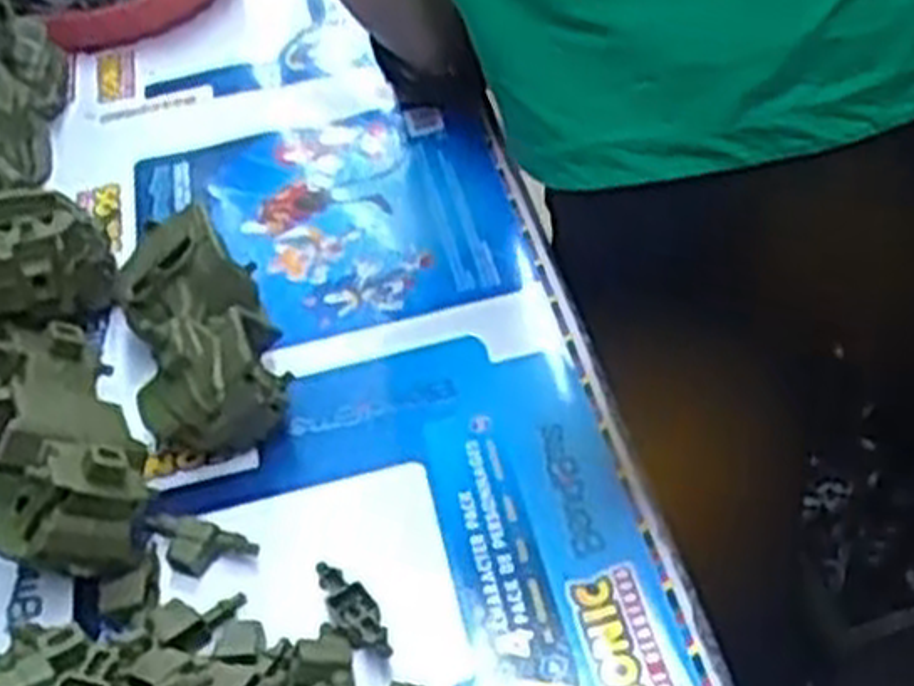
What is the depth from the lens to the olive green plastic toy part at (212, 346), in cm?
79.8
